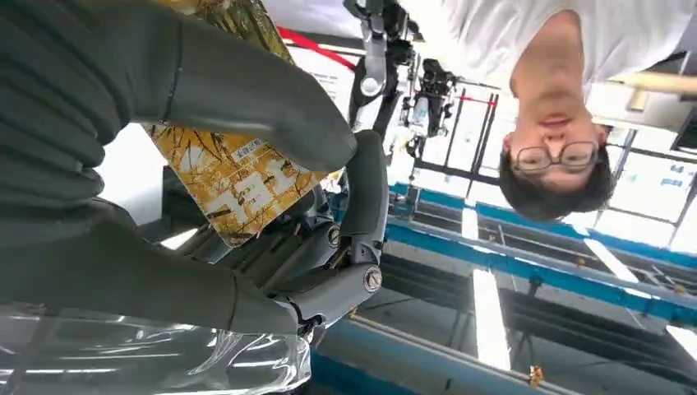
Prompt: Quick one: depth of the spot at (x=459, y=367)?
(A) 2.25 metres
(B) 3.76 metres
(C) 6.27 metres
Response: A

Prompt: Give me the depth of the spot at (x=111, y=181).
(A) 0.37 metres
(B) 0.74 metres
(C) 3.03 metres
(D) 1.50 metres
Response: C

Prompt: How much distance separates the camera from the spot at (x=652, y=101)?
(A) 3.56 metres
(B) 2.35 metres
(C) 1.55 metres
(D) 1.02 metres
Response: B

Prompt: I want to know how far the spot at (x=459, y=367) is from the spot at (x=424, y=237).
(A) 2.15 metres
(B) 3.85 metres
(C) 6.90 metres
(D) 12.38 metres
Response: A

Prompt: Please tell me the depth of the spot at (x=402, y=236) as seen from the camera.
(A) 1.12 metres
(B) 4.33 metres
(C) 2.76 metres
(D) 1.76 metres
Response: B

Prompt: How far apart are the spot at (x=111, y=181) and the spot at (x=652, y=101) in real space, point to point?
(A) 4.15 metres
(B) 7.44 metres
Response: A

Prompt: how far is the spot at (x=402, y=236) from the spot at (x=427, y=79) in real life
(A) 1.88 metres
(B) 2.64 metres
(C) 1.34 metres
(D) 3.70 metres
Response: A

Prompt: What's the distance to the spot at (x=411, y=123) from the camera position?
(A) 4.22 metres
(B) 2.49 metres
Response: A

